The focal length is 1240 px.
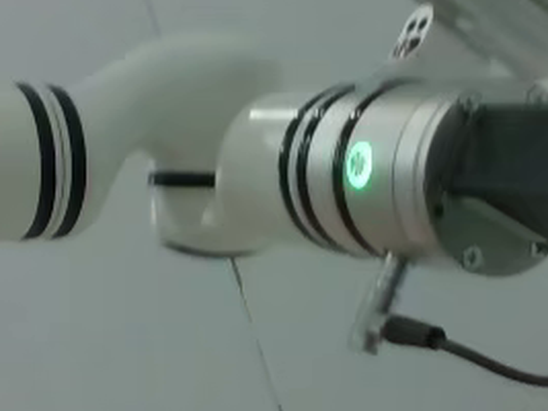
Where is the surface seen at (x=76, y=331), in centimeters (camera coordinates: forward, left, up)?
(138.0, 22.0, -14.1)

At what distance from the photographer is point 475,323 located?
135.0cm

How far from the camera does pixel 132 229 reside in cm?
136.5

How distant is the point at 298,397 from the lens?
4.515ft

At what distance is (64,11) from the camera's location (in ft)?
4.418

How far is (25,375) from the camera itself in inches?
54.62

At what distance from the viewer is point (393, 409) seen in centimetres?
137.1

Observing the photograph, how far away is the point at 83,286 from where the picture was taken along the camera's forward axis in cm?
137.4

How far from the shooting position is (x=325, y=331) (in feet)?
4.481

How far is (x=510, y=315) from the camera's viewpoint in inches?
52.91
